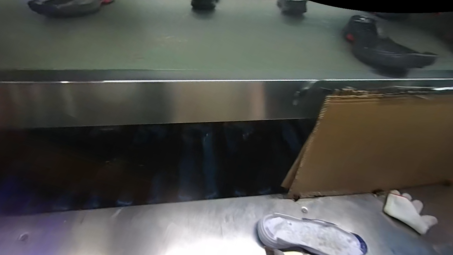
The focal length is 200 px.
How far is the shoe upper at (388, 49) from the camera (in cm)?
50.0
